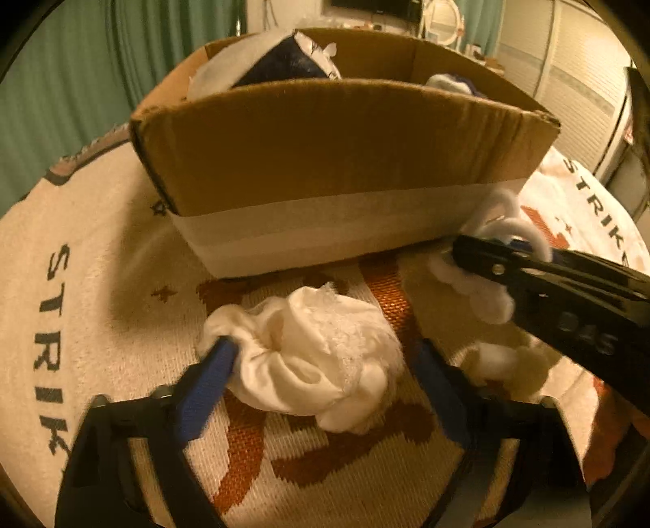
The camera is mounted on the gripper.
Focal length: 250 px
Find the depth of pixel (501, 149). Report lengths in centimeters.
8.3 centimeters from the camera.
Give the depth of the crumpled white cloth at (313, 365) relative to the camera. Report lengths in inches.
Looks like 3.5 inches.
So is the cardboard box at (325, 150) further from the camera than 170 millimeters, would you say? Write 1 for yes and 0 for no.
0
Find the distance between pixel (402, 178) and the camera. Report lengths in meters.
About 0.086 meters from the camera.
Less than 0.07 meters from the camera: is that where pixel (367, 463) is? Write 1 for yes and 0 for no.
0
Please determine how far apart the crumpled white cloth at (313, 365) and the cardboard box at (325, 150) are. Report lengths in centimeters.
I'd say 7.4 centimeters.
